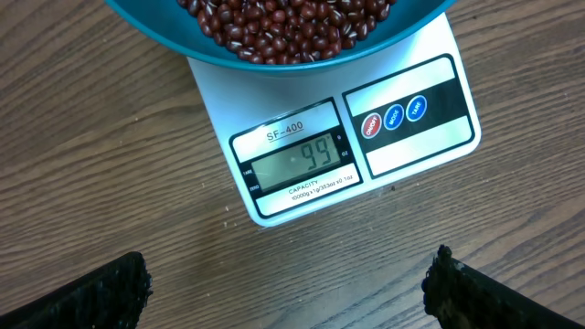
Relative to the gripper, is the display on the left?
nope
In the left-right direction, how far is the white scale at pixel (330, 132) from the fingers? I need it in centimeters. A rough figure will do.
2 centimeters to the right
State the up/down offset of the white scale from the gripper's pointing line in the end effector's frame. I need it in centimeters. A rough figure will do.
1 centimeter up
